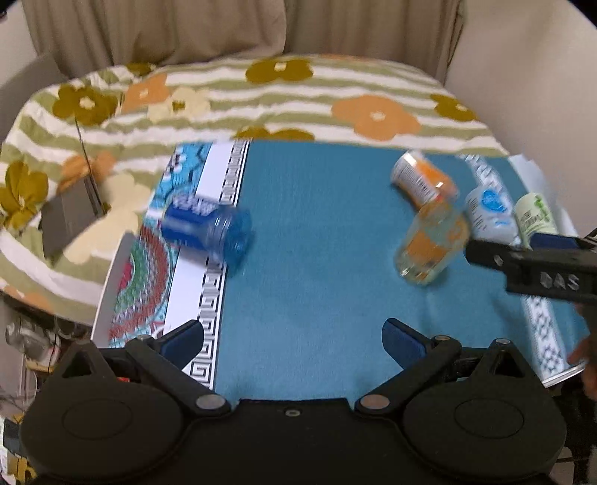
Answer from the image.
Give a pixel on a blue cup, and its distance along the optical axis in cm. [207, 227], 26.7 cm
